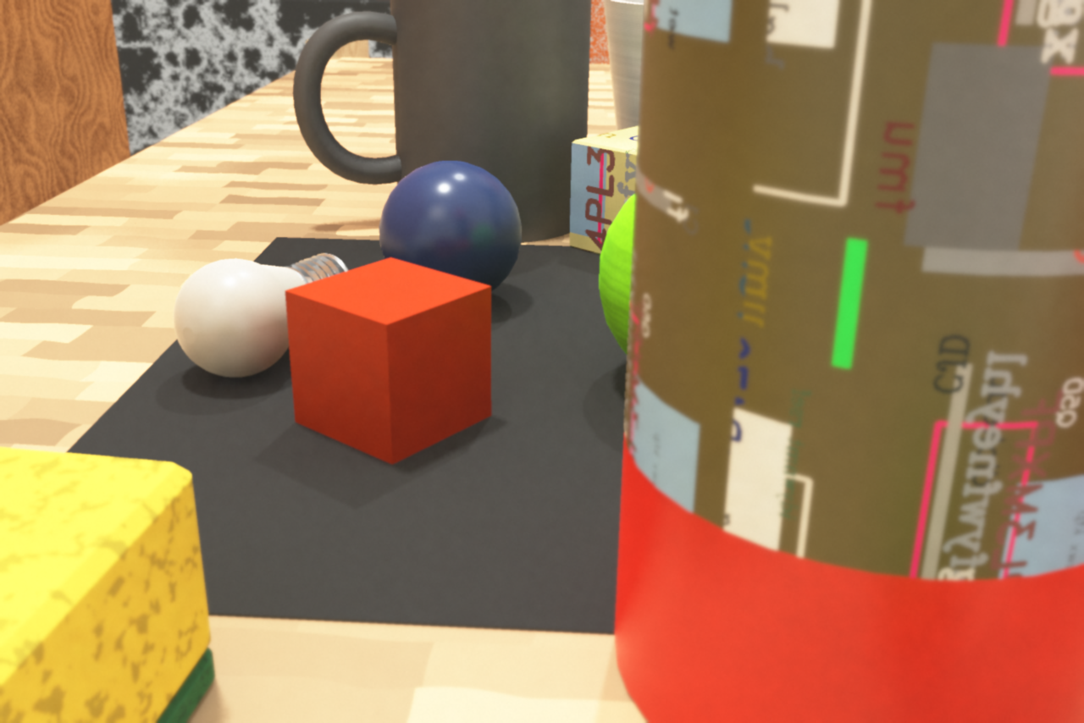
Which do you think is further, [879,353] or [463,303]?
[463,303]

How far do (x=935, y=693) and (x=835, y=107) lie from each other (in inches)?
2.99

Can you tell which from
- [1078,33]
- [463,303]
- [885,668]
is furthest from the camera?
[463,303]

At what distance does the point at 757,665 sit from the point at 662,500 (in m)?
0.03

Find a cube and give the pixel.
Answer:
(390, 356)

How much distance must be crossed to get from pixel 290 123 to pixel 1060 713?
1.737 ft

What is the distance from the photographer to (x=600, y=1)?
2856 mm

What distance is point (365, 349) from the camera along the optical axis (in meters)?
0.24

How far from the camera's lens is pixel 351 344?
9.61 inches

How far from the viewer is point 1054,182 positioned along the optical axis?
11.8cm

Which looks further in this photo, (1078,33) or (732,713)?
(732,713)

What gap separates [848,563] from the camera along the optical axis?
5.47 inches

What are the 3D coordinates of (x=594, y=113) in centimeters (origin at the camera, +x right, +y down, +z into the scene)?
(3.0, -14.2, 64.5)

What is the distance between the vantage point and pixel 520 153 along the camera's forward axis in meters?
0.39

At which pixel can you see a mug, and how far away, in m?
(468,96), 0.385 m

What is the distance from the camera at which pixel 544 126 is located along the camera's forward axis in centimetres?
39.4

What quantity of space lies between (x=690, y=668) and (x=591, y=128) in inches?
18.79

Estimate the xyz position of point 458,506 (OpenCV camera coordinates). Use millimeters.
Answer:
(-17, 30, 231)

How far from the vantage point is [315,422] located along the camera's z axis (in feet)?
0.86
